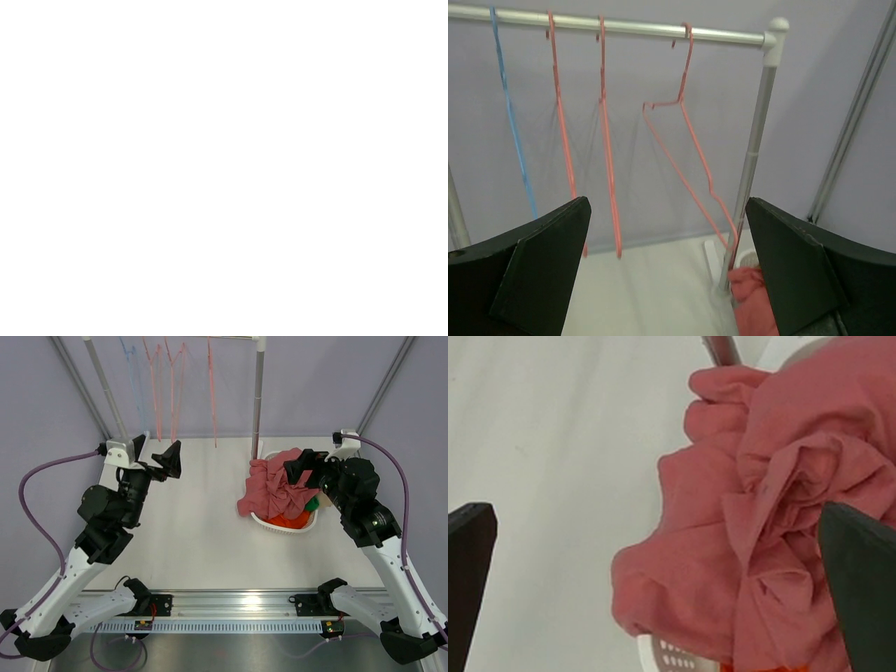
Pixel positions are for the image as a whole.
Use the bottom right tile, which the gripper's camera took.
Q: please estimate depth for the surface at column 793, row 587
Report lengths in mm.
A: 371 mm
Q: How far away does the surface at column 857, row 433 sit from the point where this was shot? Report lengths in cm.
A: 35.4 cm
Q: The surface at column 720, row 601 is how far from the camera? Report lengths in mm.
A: 434 mm
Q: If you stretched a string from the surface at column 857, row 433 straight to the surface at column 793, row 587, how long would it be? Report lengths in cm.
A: 10.2 cm
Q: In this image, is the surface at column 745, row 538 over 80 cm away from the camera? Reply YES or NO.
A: NO
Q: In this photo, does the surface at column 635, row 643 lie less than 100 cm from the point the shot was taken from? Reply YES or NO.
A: YES
